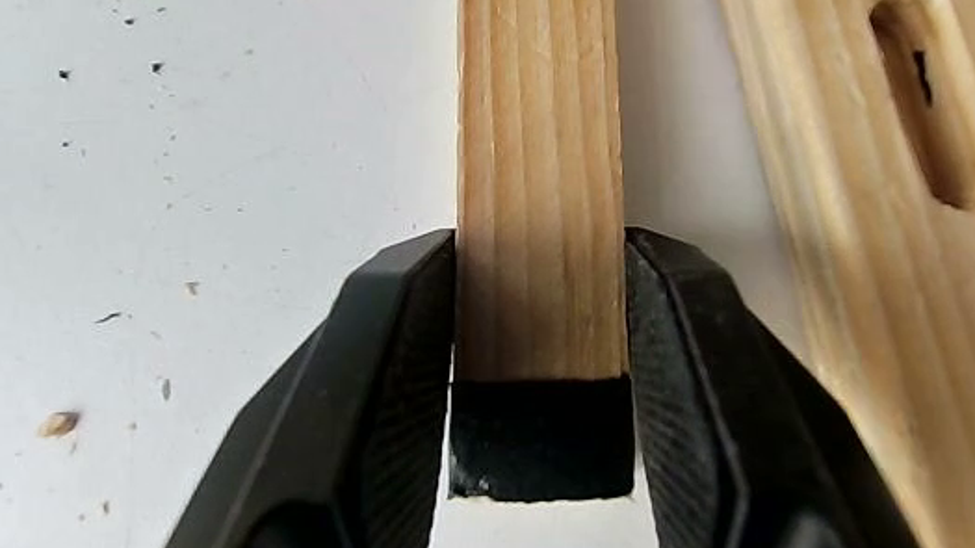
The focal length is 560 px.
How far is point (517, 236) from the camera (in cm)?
9.2
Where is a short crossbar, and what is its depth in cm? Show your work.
Location: (539, 80)
Edges: (459, 114), (617, 114)
Size in pixels = 617 - 459 = 158 px
Physical size ≈ 2.7 cm
Distance = focal length * physical size / size in pixels = 560 * 2.7 / 158 = 9.6 cm
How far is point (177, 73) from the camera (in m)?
0.118
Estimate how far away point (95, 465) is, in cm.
10.5
